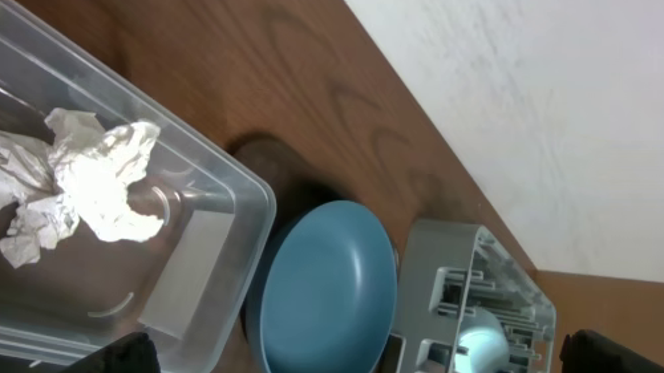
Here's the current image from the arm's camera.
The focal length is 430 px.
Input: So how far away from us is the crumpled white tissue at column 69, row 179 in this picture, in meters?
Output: 0.230m
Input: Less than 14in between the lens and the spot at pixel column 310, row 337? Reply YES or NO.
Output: NO
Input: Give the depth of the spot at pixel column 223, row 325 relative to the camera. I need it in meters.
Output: 0.269m
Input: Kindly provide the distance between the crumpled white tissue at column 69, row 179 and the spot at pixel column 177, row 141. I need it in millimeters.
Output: 59mm
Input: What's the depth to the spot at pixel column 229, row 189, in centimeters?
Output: 30.4cm
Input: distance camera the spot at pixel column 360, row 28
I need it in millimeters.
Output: 536mm
